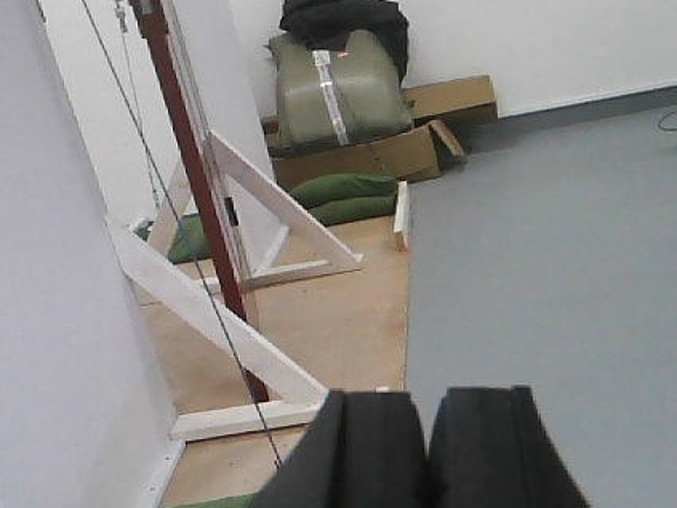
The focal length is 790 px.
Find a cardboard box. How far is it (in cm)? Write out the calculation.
Location: (458, 101)
Edges: (447, 82), (455, 128)
Size in pixels = √((455 − 447)² + (128 − 82)²) = 47 px
True size ≈ 22.6 cm
Depth = focal length × true size ÷ size in pixels = 790 × 22.6 ÷ 47 = 379.9 cm
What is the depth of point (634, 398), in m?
1.74
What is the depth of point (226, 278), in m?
1.85
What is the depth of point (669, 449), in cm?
155.2
